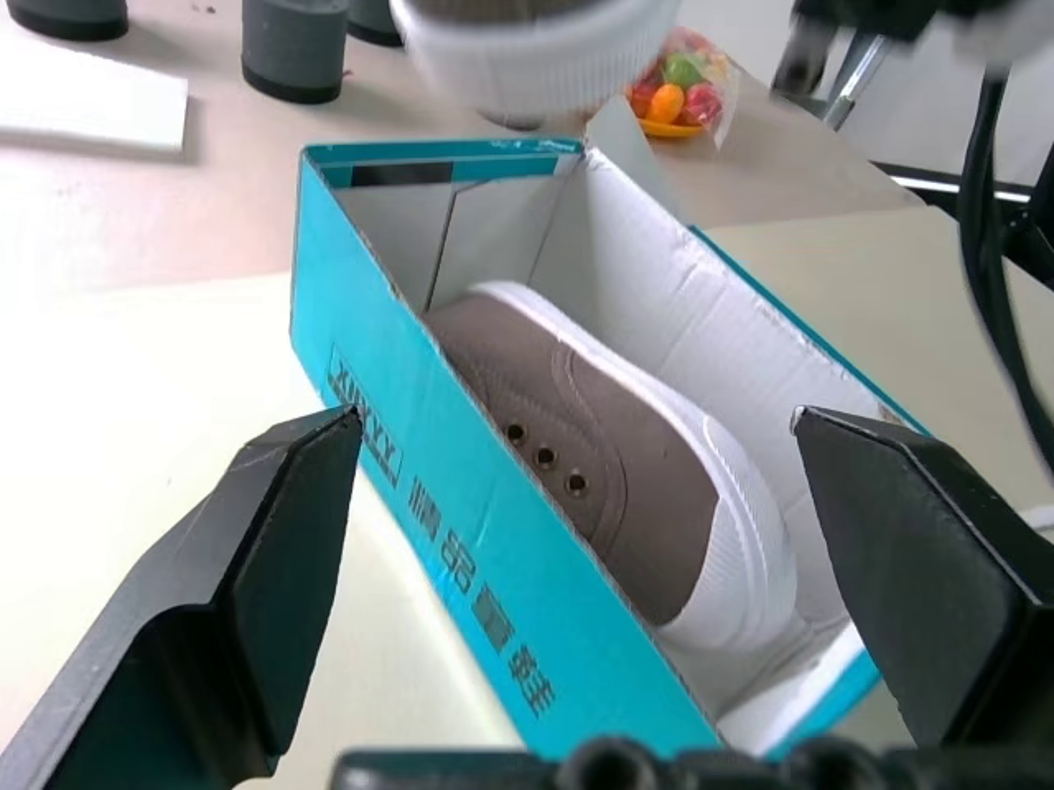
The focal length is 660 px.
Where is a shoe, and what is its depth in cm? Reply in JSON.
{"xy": [671, 506], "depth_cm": 18.2}
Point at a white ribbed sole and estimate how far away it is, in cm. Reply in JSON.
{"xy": [741, 604], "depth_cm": 16.8}
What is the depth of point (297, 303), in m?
0.23
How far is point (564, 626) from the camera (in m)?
0.15
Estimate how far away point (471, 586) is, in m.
0.18
